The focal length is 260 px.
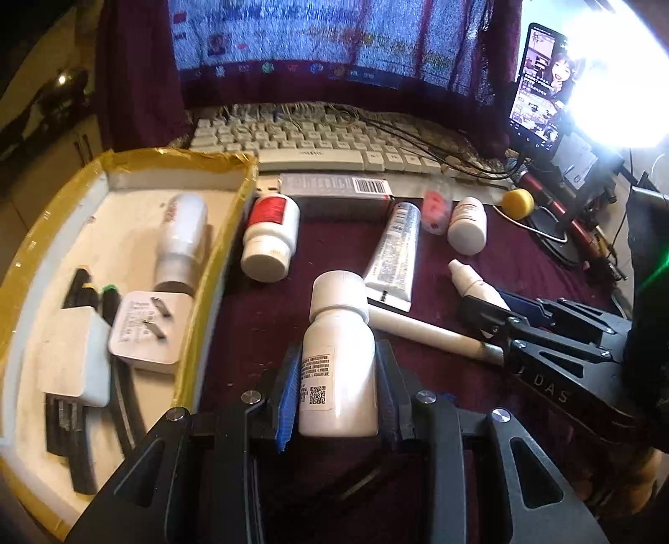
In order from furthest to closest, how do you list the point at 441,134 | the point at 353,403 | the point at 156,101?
the point at 441,134 → the point at 156,101 → the point at 353,403

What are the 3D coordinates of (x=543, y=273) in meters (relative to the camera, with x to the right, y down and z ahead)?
(0.233, -0.010, 0.218)

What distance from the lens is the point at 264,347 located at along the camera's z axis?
13.7cm

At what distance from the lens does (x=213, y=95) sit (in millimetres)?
206

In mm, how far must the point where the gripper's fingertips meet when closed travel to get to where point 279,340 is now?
34

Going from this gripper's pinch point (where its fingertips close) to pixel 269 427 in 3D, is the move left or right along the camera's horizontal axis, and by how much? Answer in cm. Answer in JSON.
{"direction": "left", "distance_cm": 2.0}

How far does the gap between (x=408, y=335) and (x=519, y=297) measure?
0.297 ft

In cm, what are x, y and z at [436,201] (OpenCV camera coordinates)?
(9.9, -8.0, 23.0)

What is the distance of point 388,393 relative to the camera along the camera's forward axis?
0.267ft

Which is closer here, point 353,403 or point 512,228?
point 353,403

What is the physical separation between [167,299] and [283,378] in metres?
0.08

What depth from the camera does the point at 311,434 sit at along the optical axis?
8.7 cm

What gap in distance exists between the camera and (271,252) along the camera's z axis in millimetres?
143

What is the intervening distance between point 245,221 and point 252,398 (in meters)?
0.14

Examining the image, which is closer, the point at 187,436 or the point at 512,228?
the point at 187,436

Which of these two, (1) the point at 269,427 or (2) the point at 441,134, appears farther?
(2) the point at 441,134

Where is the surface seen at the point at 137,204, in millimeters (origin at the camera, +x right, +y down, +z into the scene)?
(-188, -74, 180)

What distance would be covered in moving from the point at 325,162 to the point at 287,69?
130 mm

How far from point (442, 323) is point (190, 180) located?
0.24 m

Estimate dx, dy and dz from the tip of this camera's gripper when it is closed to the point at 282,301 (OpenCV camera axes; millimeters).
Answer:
(-33, -23, 26)

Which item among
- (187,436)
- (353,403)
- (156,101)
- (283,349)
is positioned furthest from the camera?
(156,101)

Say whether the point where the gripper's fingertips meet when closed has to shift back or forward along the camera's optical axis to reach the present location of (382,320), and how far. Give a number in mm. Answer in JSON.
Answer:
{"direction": "forward", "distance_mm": 20}

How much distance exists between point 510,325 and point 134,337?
0.649 ft

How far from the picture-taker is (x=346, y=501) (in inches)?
3.69

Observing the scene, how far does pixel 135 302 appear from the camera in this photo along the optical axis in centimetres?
10.8

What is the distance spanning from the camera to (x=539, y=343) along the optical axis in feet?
0.33

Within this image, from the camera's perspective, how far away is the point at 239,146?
0.719 feet
